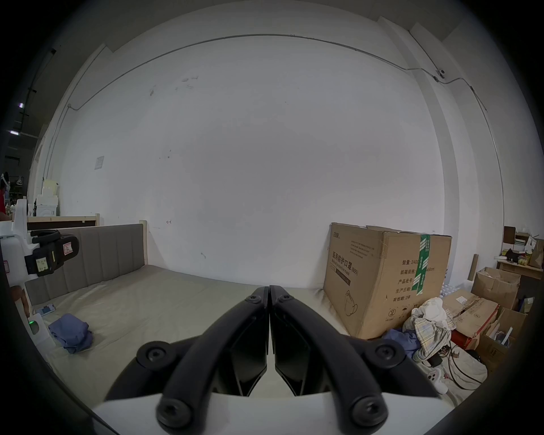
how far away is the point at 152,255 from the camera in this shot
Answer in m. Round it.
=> 1.14 m.
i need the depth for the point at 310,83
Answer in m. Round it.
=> 1.09 m.
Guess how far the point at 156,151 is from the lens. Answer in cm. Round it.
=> 113 cm.
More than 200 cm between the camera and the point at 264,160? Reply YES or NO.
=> NO.
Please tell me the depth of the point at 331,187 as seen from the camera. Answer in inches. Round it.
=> 44 in.
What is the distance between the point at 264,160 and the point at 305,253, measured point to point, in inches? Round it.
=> 29 in.
